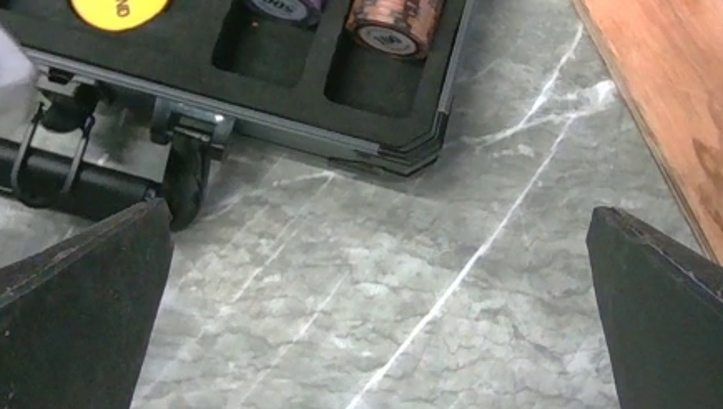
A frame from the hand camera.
(1) what is distance of the spot at pixel x=295, y=386 to the camera
A) 6in B) 64in C) 29in D) 14in
Solution: D
(2) Depth check: which is nearer the camera, the spot at pixel x=537, y=54 or the spot at pixel x=449, y=77?
A) the spot at pixel x=449, y=77 B) the spot at pixel x=537, y=54
Solution: A
(3) How much distance separates the camera from the spot at pixel x=517, y=281?
A) 7in B) 2in C) 4in D) 14in
Solution: D
(4) What's the camera's distance to the spot at pixel x=117, y=286?
A) 3in B) 8in C) 5in D) 2in
Solution: C
(5) What's the depth to the spot at pixel x=336, y=354?
A) 6in B) 14in C) 9in
Solution: B
(6) How much is the distance from the spot at pixel x=336, y=354 to the spot at pixel x=517, y=281?
A) 7in B) 4in
Solution: B
(7) How much distance separates the camera from the spot at pixel x=17, y=190?
A) 9in B) 5in C) 13in D) 7in
Solution: C
